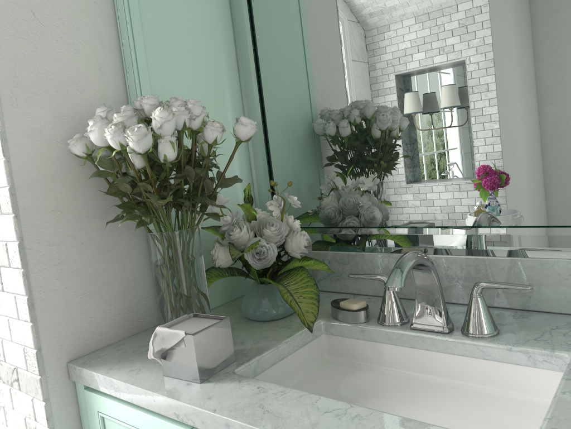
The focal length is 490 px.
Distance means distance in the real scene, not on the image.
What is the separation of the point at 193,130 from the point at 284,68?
1.77 ft

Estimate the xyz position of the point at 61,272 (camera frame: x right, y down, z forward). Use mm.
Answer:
(-571, 200, 1259)

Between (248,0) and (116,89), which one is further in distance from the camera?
(248,0)

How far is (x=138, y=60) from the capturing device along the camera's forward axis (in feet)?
4.58

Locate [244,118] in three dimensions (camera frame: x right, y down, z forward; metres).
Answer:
(-0.10, -0.19, 1.22)

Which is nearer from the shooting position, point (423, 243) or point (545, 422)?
point (545, 422)

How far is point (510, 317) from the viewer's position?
3.94 feet

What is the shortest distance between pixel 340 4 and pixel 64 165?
0.89 meters

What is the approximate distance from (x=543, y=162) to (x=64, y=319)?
124 centimetres

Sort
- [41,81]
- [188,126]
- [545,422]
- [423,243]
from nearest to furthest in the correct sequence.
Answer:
[545,422] → [188,126] → [41,81] → [423,243]

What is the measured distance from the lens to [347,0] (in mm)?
1433

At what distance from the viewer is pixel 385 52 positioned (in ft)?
4.53

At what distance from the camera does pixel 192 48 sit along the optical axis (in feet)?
5.11

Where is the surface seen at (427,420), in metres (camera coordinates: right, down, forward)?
(0.29, 0.46, 1.00)

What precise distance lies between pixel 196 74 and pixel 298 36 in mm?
344

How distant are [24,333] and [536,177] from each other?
4.29 feet

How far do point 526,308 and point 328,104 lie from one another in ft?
2.58

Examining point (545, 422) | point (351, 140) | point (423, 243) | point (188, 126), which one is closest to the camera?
point (545, 422)

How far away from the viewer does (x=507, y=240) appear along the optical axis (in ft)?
4.04

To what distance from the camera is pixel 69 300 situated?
1.27 meters

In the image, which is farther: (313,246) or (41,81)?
(313,246)

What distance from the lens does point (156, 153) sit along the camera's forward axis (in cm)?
113

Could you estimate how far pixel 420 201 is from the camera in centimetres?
138
